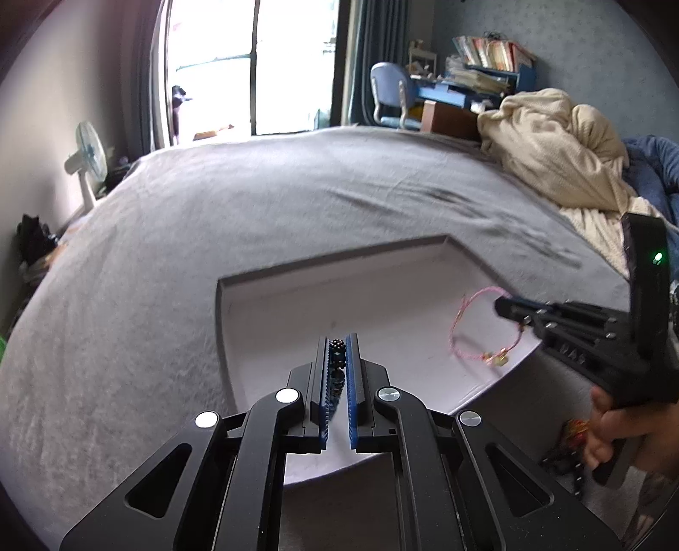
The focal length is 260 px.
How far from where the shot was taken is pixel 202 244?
0.329m

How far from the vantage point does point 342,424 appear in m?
0.168

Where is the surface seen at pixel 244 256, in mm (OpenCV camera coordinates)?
(-120, -25, 317)

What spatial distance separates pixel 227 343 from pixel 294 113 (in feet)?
8.732

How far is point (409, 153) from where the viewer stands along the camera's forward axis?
805mm

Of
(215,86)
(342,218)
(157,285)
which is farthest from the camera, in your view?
(215,86)

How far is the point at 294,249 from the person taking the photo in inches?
13.27

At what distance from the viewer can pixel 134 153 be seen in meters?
1.558

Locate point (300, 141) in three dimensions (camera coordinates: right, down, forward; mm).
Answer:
(-133, -461, 813)

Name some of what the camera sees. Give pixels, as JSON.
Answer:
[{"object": "thin pink cord bracelet", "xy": [478, 329]}]

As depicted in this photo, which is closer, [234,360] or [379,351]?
[234,360]

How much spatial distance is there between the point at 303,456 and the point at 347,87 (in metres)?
2.598

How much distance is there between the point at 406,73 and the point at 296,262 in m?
1.334

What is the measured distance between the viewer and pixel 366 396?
3.00 inches

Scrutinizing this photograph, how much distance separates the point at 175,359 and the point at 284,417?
0.186 metres

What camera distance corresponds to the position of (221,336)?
0.624ft

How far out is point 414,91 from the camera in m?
1.089

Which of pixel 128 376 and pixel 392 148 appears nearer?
pixel 128 376
